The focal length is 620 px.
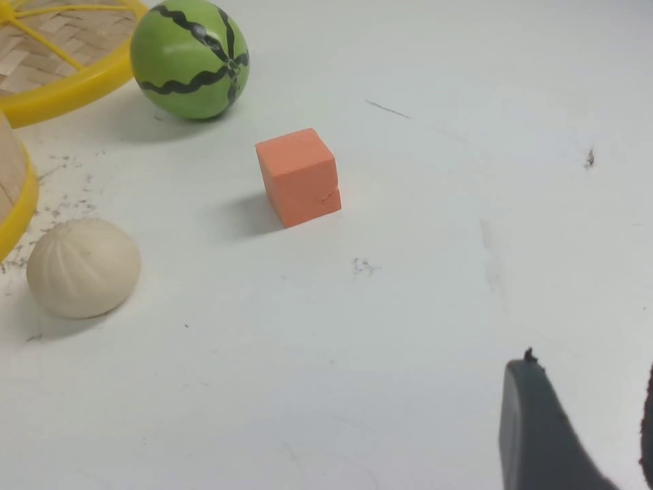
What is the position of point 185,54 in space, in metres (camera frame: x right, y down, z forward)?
(-0.086, -0.117, 0.384)

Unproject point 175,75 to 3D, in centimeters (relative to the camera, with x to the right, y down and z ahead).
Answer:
(-9.3, -10.5, 38.9)

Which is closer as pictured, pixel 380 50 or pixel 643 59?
pixel 643 59

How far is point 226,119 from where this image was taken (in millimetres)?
436

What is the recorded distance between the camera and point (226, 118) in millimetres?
436

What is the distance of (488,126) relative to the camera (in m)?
0.391

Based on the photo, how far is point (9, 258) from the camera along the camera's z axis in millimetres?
353

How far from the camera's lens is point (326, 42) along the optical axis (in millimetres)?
506

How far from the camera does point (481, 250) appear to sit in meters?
0.312

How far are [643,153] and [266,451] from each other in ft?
0.881

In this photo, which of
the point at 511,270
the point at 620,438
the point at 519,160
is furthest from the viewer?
the point at 519,160

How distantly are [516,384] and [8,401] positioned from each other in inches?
10.00

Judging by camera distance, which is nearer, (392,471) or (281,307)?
(392,471)

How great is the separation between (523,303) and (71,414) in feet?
0.680

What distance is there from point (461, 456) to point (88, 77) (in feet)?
1.275

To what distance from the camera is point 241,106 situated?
447 millimetres

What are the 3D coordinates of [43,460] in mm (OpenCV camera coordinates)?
(-115, 88, 256)

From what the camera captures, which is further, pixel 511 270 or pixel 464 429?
pixel 511 270

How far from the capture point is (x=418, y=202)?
1.132 feet

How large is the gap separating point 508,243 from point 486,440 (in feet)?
0.371

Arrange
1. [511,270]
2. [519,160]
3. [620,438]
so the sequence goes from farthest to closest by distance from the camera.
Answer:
[519,160] → [511,270] → [620,438]

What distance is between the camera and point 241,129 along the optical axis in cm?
42.4

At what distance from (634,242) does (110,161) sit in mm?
320
